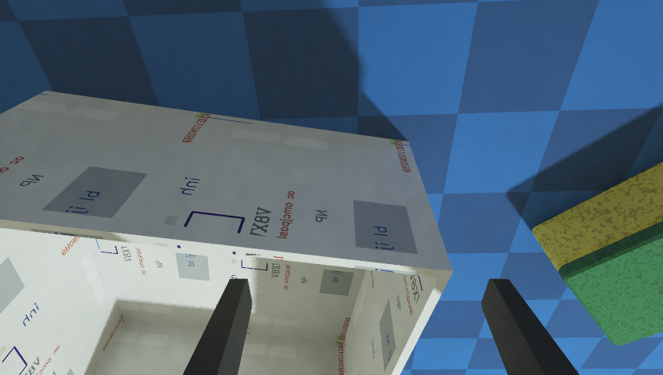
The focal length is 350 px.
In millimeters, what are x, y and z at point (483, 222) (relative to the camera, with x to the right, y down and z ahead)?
(70, 16, 162)

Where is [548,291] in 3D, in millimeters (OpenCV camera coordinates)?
(117, 56, 189)

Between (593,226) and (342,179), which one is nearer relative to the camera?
(342,179)

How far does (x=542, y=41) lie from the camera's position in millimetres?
116

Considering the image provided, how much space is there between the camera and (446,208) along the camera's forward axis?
0.157m

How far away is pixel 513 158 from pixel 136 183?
0.443 feet

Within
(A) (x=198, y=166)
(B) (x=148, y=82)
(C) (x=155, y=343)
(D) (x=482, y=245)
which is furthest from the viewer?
(C) (x=155, y=343)

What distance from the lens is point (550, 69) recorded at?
12.1 centimetres

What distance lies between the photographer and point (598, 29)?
0.372 ft

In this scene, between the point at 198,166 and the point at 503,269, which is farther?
the point at 503,269

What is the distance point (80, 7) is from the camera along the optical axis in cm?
11.2

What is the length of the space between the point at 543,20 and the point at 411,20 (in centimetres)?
4.2

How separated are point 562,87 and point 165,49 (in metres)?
0.139

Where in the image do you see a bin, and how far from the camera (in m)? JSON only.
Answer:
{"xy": [213, 208], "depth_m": 0.090}

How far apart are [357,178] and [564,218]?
0.339ft

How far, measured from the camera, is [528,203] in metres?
0.155

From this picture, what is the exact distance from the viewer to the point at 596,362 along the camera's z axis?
0.229 metres

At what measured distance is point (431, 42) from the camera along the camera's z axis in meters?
0.117
